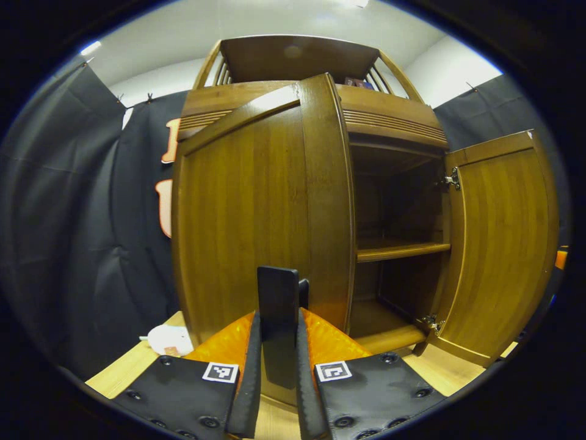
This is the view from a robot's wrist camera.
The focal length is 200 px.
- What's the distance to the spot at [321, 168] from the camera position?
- Its depth is about 0.148 meters.
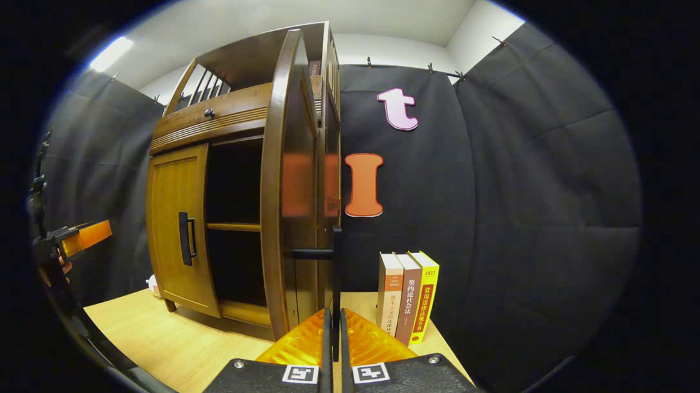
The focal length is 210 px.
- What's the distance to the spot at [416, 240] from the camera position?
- Its depth is about 0.914 meters.
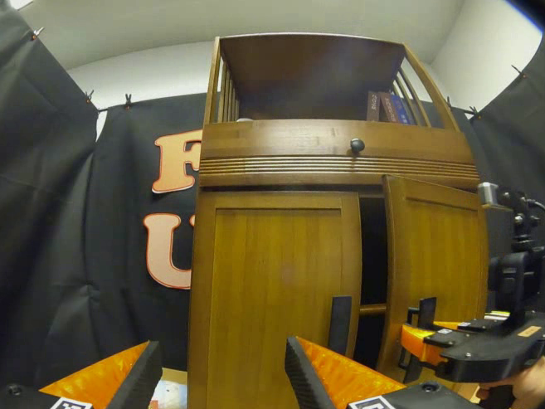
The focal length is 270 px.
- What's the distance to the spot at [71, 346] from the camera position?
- Its depth is about 0.608 meters.
